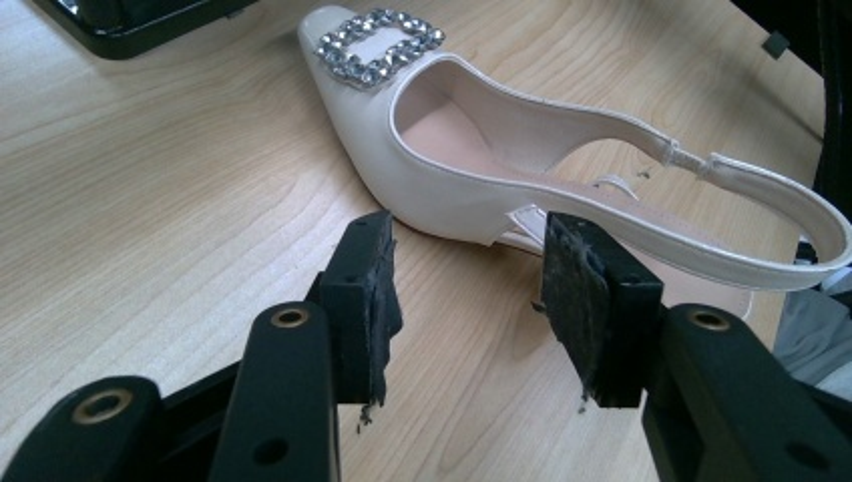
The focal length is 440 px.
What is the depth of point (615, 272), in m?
0.077
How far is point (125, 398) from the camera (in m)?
0.058
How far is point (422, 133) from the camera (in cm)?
22.0
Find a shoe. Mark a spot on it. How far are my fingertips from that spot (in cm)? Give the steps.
Where the fingertips would meet: at (465, 248), depth ≈ 11.2 cm
Shoe: at (457, 143), depth ≈ 22.5 cm
Ahead = object depth - fingertip depth = 22.5 - 11.2 = 11.3 cm
Right of the fingertips ≈ 0.6 cm
Down from the fingertips ≈ -5.2 cm
Straight-line distance = √(ahead² + right² + down²) = √(11.3² + 0.6² + (-5.2)²) = 12.5 cm
